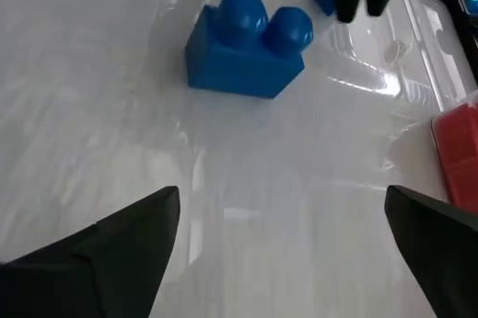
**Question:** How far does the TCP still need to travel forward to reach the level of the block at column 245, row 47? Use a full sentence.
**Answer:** The fingertips would draw even with the block at column 245, row 47 after a forward move of 0.075 metres.

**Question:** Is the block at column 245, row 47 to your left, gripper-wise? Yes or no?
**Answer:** Yes.

